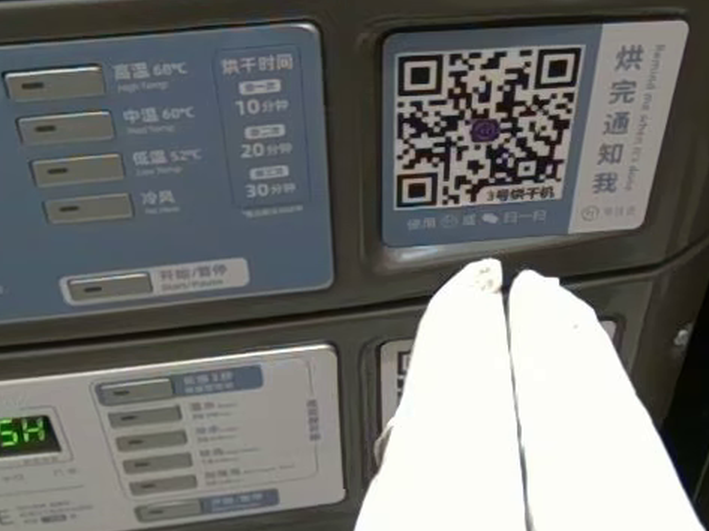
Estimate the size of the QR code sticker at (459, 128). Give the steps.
Actual size: about 6.3 cm
Edges: (395, 130), (573, 125)
Size in pixels = sqrt((573 - 395)^2 + (130 - 125)^2) = 178 px
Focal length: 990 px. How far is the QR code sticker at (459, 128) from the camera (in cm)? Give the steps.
Distance from the camera = focal length * actual size / size in pixels = 990 * 6.3 / 178 = 35.0 cm
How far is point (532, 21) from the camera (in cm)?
30.8
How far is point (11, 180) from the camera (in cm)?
31.1
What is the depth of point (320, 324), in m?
0.382
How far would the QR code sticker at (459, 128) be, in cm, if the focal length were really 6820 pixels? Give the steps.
Distance from the camera = focal length * actual size / size in pixels = 6820 * 6.3 / 178 = 241.4 cm
